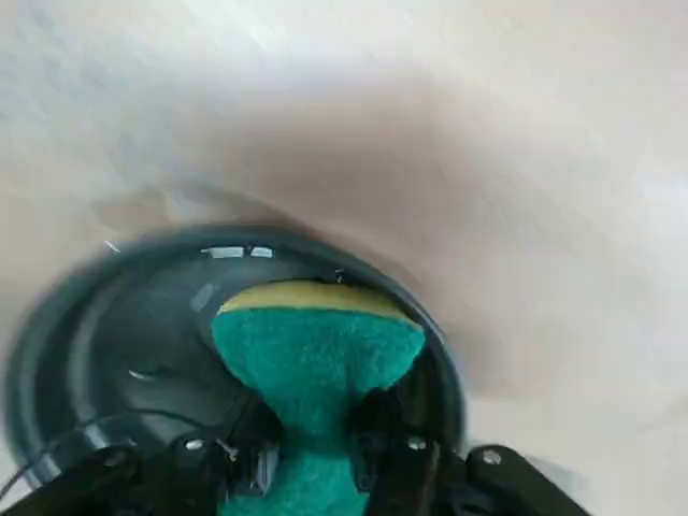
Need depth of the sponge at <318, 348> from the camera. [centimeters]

12.2

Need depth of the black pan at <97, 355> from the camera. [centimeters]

16.1

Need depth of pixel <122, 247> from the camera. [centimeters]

15.0

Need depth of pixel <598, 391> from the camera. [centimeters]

18.1

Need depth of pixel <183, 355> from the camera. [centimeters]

16.7

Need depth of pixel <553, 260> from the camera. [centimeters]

15.6

